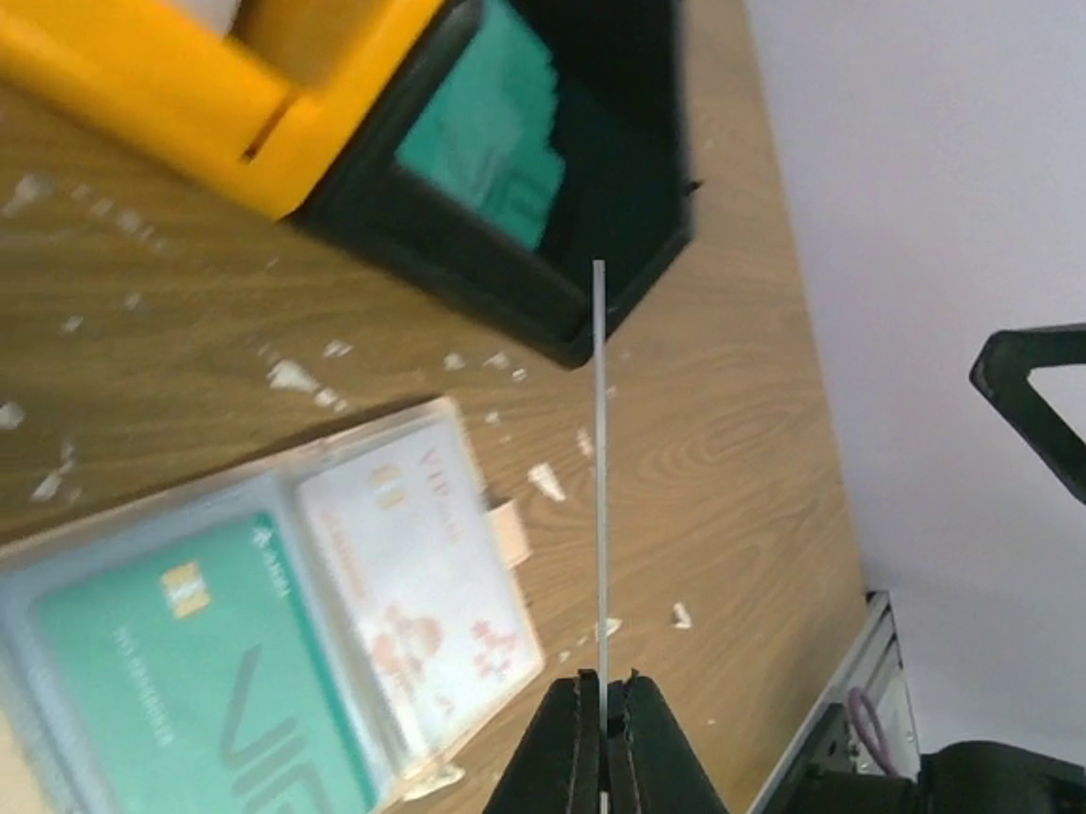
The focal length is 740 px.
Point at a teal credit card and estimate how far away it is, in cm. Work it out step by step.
Pixel: (195, 677)
Edge pixels: (102, 770), (330, 677)
Size in pixels = √((330 - 102)² + (770 - 677)²) = 246 px
Actual size ≈ 5.3 cm
Distance = focal length · actual size / size in pixels = 740 · 5.3 / 246 = 15.9 cm
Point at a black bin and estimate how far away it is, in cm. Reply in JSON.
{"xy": [623, 202], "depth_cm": 27.2}
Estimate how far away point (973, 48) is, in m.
0.587
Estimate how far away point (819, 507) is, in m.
0.582
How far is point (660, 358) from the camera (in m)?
0.395
